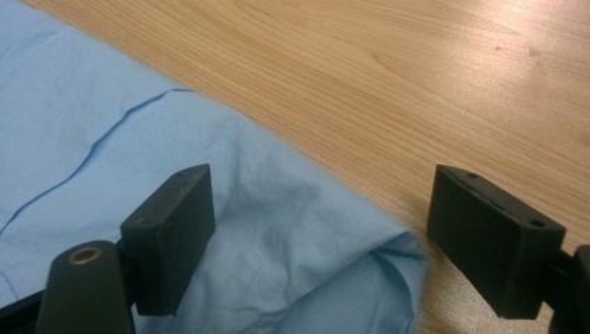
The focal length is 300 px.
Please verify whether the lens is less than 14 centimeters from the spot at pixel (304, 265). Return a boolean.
True
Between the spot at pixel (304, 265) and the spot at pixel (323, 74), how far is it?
Estimated: 9.3 centimeters.
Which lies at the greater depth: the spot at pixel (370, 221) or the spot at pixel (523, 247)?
the spot at pixel (370, 221)
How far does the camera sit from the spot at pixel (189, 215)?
That's 7.6 centimeters.
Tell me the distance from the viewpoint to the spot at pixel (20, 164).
Looks like 10.4 centimeters.
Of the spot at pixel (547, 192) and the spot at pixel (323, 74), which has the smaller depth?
The spot at pixel (547, 192) is the nearer one.
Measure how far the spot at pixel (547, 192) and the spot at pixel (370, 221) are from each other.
Approximately 7.6 centimeters.
